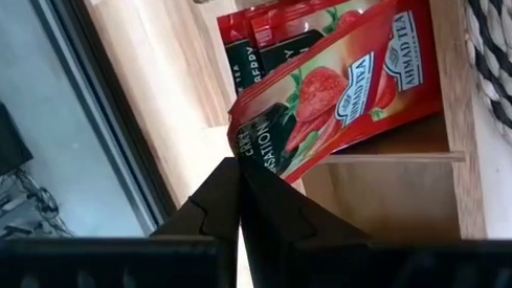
### To pick up the red sachet marked strawberry at x=325, y=83, how wide is it across?
A: 22 mm
B: 38 mm
A

### What's the distance from my viewpoint to the red sachet marked strawberry at x=325, y=83?
A: 118 mm
B: 69 mm
A

